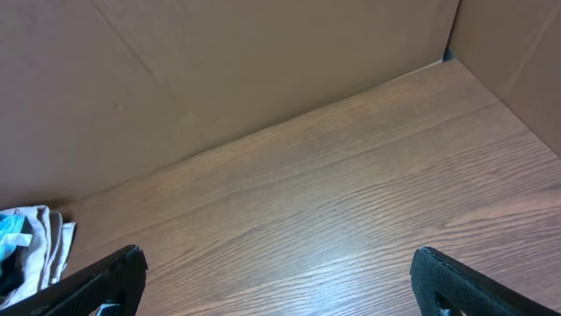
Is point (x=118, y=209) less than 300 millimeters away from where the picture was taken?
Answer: no
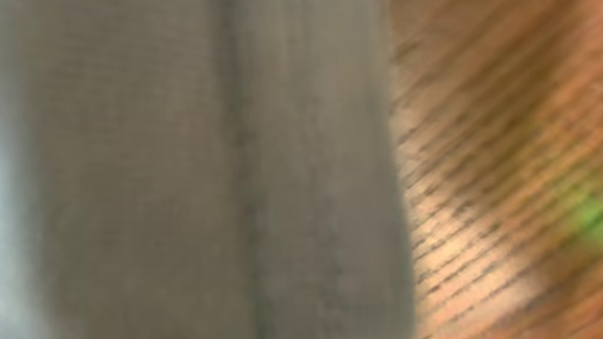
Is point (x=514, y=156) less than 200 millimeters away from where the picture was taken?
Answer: yes
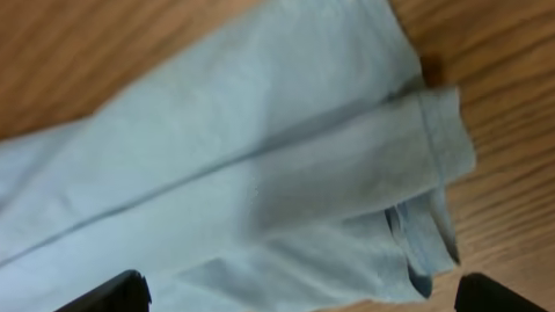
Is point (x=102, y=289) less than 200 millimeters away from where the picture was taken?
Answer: yes
